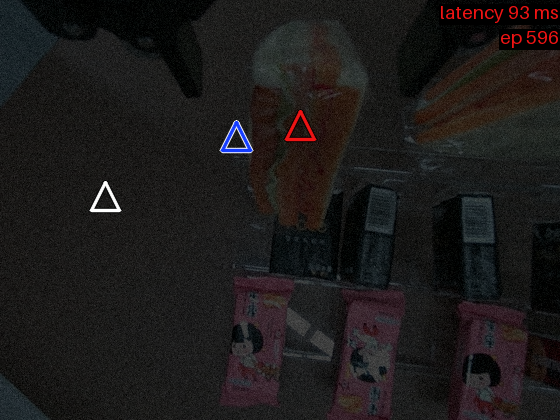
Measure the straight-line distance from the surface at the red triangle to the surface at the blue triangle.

About 0.257 m.

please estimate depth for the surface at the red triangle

About 0.155 m.

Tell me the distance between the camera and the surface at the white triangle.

About 0.406 m.

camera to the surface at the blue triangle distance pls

About 0.400 m.

